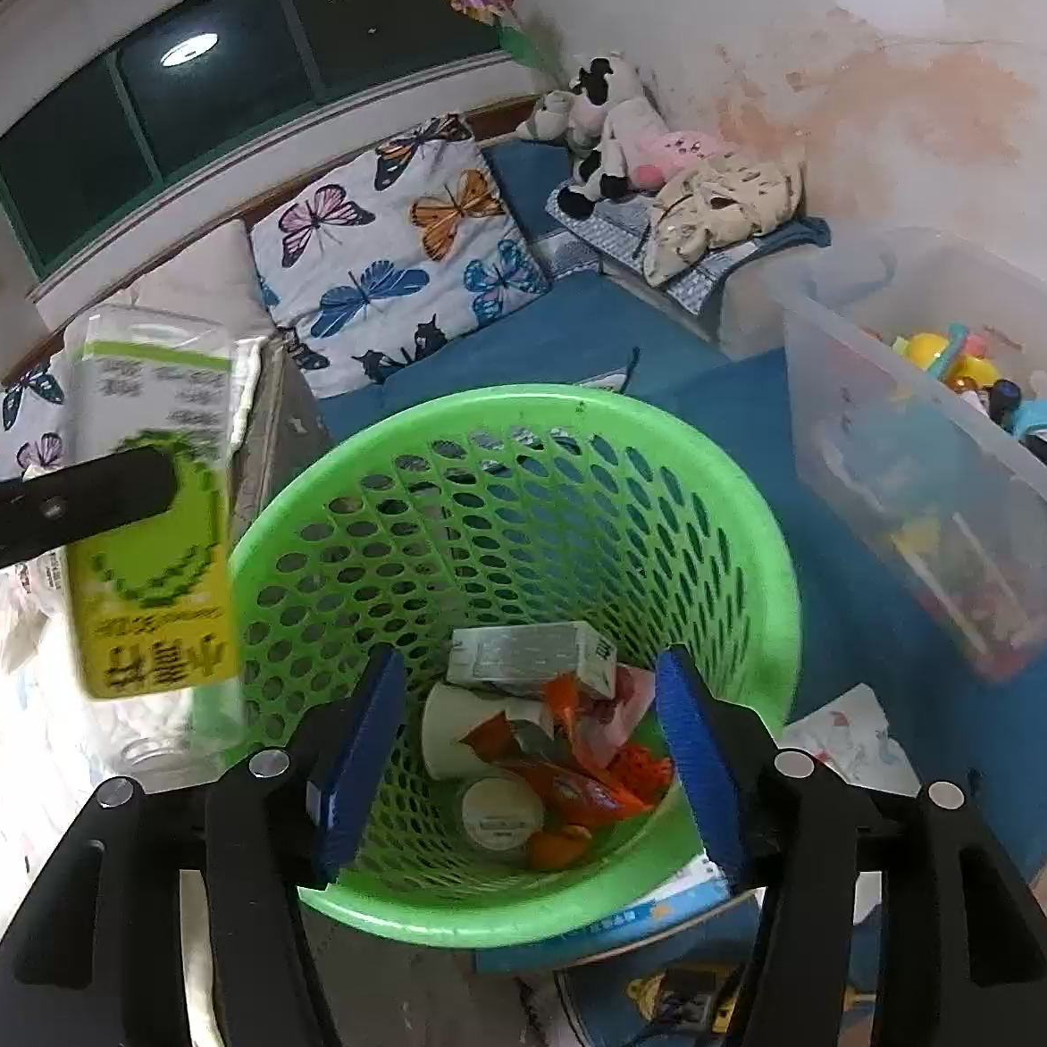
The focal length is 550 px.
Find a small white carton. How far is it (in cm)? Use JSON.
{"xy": [535, 655], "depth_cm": 36.0}
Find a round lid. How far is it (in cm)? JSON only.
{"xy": [501, 813], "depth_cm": 33.1}
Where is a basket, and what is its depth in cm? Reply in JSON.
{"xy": [705, 494], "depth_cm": 24.5}
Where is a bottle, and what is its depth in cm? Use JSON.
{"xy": [163, 571], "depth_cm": 12.8}
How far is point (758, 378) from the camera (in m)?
0.754
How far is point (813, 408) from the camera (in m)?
0.503
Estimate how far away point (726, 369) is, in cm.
79.2
